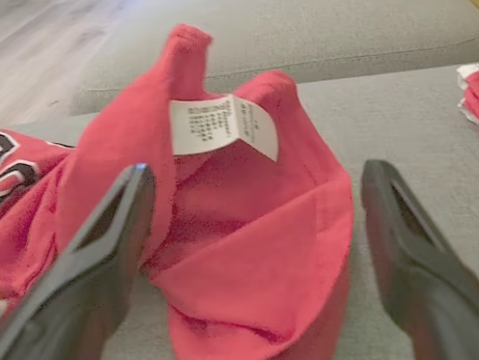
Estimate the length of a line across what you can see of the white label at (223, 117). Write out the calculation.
Physical size ≈ 2.4 cm
Opposite edges: (222, 147), (225, 97)
Size in pixels = √((225 - 222)² + (147 - 97)²) = 50 px
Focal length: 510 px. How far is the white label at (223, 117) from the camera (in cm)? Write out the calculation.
Depth = focal length × physical size / size in pixels = 510 × 2.4 / 50 = 24.5 cm
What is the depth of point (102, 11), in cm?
239.9
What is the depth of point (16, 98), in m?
1.594
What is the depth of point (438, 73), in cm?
42.6
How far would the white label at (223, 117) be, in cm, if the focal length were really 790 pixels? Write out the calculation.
Depth = focal length × physical size / size in pixels = 790 × 2.4 / 50 = 37.9 cm
